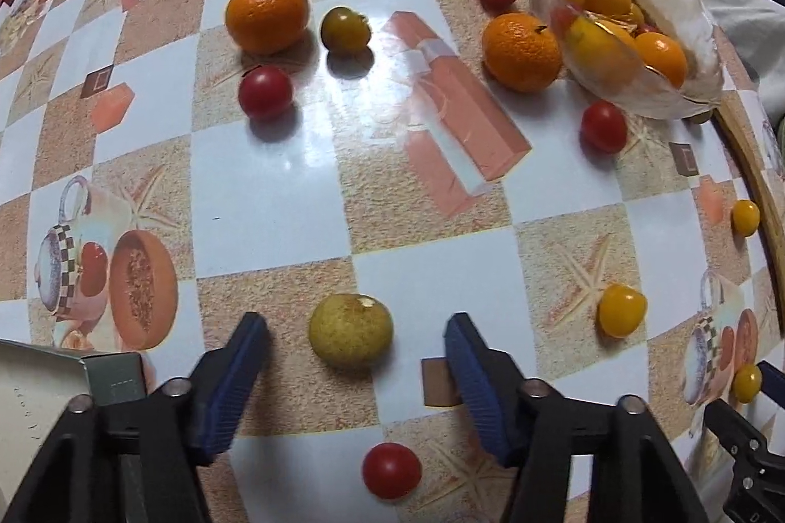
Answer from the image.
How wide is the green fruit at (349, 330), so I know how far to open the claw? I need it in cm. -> 2.7 centimeters.
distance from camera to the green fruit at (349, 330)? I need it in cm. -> 10.4 centimeters.
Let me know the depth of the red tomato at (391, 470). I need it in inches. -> 3.8 inches.
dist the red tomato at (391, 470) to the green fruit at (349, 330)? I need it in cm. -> 5.3 centimeters.
